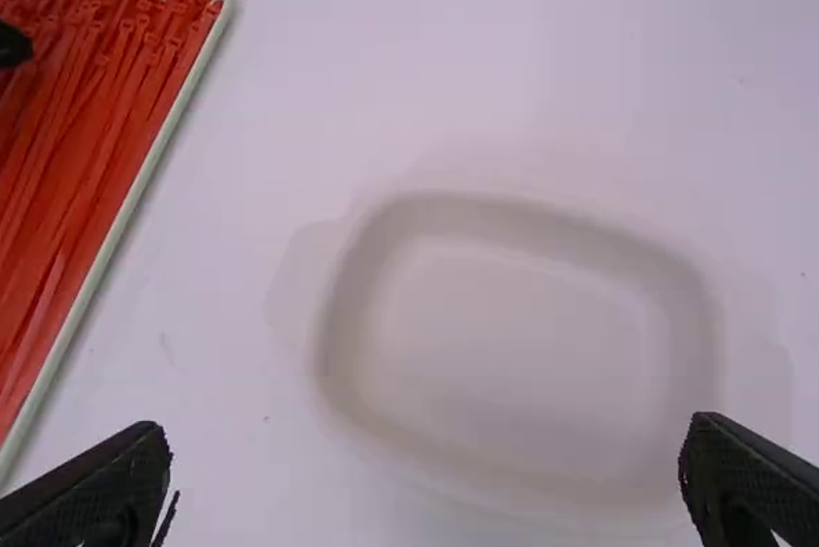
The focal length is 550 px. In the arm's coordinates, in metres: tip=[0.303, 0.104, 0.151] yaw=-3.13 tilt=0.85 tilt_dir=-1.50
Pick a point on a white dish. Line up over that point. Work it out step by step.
White dish: at (519, 326)
Spot straight below the gripper: (454, 466)
Offset right in the picture ≈ 0.036 m
Offset up in the picture ≈ 0.070 m
Picture right, in the arm's axes = (cos(yaw), sin(yaw)) = (cos(-3.13), sin(-3.13)) = (-1.000, -0.012)
Picture up, in the arm's axes = (-sin(yaw), cos(yaw)) = (0.012, -1.000)
Move = offset right · picture right + offset up · picture up = 0.036 · (-1.000, -0.012) + 0.070 · (0.012, -1.000) = (-0.035, -0.070) m
New position = tip + move = (0.303, 0.104) + (-0.035, -0.070) = (0.268, 0.034) m
Distance to move = √((-0.035)² + (-0.070)²) = 0.078 m
Lined up to begin with (within 0.02 m)? 0.078 ≥ 0.02, so no
